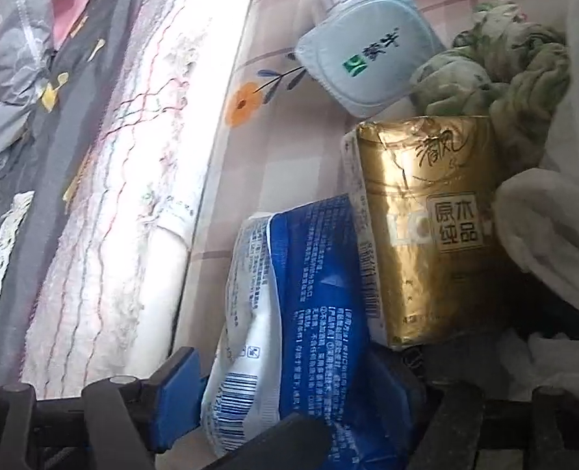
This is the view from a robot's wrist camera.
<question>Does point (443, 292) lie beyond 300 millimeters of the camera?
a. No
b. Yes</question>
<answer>a</answer>
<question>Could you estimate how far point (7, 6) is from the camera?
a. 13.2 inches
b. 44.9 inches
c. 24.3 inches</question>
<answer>c</answer>
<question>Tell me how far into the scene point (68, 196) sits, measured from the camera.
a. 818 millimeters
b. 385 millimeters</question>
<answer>b</answer>
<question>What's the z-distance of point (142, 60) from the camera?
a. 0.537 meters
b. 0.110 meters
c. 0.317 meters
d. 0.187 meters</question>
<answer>c</answer>
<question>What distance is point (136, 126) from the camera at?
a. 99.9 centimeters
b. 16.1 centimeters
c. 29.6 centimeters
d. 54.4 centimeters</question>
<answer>c</answer>
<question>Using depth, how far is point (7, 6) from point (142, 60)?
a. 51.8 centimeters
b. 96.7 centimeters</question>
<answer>a</answer>
